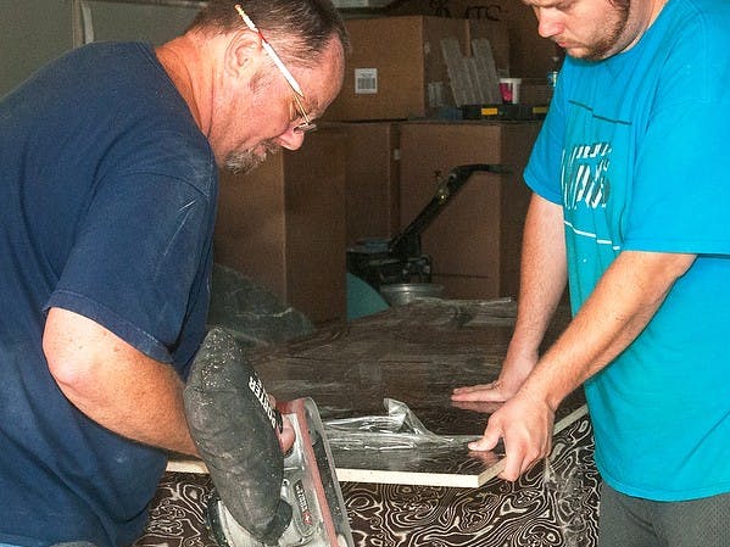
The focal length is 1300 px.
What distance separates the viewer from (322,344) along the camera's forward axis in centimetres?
266

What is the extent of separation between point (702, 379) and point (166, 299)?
31.5 inches

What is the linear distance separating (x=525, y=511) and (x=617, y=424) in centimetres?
34

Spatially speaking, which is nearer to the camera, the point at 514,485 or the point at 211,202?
the point at 211,202

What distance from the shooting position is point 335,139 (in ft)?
15.1

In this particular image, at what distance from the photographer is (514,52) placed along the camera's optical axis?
270 inches

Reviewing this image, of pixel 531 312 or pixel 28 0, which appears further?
pixel 28 0

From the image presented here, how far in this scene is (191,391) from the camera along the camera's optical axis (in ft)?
4.33

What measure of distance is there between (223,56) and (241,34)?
33mm

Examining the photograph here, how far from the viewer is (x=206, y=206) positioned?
1.29m

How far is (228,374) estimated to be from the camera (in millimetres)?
1342

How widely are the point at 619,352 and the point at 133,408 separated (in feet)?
2.27

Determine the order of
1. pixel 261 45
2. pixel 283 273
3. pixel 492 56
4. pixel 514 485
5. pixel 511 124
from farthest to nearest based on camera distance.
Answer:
pixel 492 56 → pixel 511 124 → pixel 283 273 → pixel 514 485 → pixel 261 45

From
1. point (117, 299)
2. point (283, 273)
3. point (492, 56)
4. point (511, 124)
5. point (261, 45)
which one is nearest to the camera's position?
point (117, 299)

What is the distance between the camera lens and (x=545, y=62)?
22.2 feet

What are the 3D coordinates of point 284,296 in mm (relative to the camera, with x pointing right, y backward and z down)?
(-269, -4340, 77)

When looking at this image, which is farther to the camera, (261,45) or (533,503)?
(533,503)

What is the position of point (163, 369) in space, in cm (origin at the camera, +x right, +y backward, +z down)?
(-20, -131, 10)

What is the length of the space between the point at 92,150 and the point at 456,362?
1271 mm

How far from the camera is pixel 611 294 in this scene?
1.64 m

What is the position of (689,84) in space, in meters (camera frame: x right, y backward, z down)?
(0.41, -1.61, -0.24)

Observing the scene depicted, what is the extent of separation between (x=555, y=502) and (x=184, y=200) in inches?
44.2

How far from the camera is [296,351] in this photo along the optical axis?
102 inches
